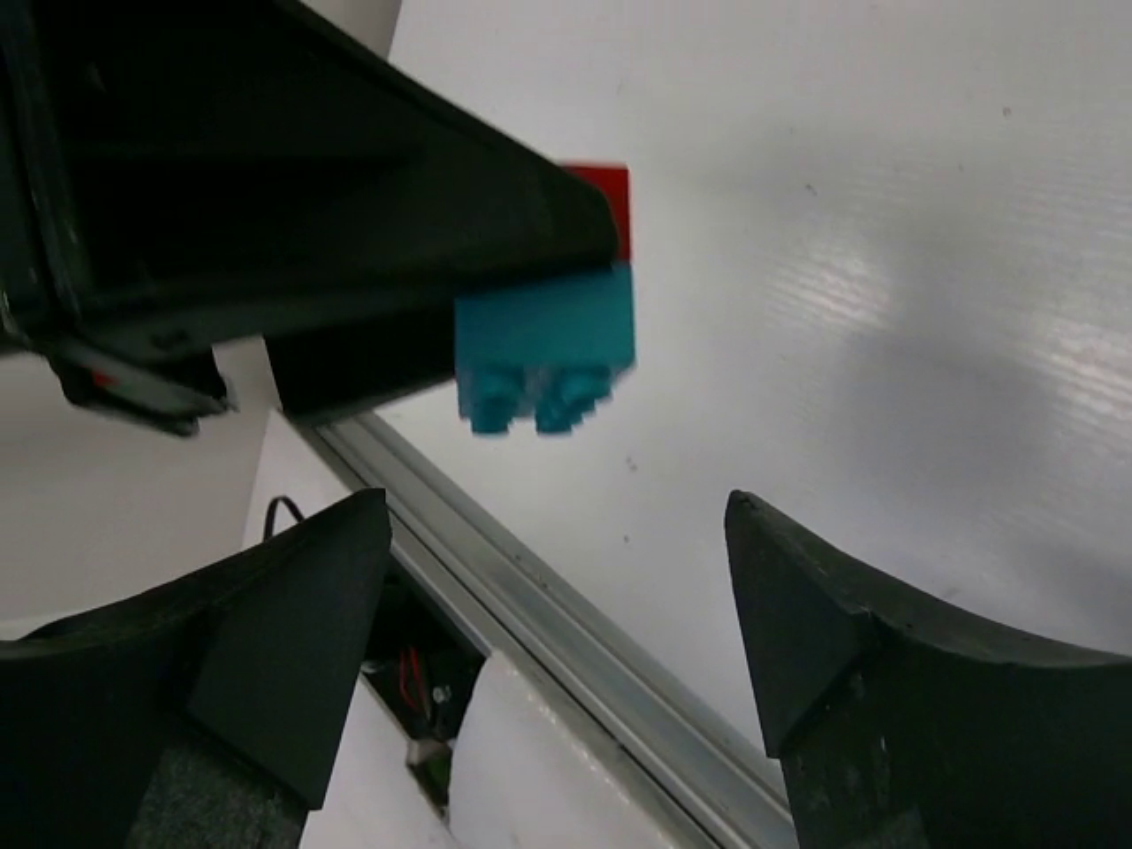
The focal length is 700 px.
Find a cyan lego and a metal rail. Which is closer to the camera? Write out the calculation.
Cyan lego: pixel (543, 345), depth ≈ 12.2 cm
Metal rail: pixel (533, 586), depth ≈ 43.4 cm
Compare the depths: 12.2 < 43.4
Answer: cyan lego
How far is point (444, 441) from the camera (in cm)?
49.9
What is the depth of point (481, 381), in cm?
12.4
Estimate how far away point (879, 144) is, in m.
0.287
